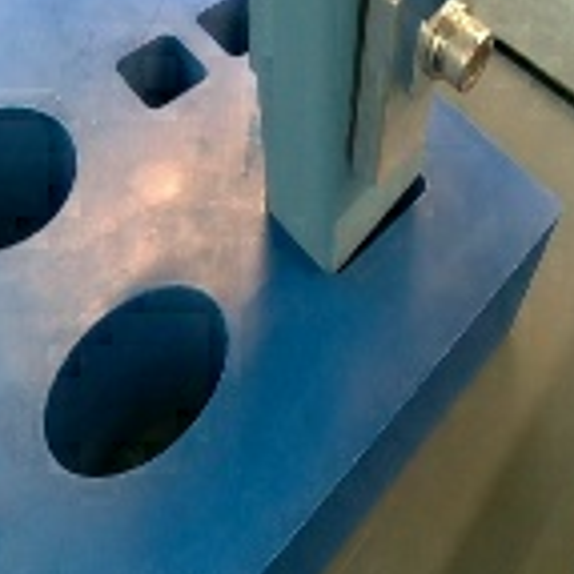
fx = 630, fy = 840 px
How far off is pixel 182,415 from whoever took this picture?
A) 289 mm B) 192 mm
B) 192 mm
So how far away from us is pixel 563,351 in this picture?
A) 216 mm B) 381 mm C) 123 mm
A) 216 mm
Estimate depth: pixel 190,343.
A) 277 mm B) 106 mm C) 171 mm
C) 171 mm
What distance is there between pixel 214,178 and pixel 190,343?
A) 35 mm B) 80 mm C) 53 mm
A) 35 mm
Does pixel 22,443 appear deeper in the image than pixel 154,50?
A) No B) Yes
A) No
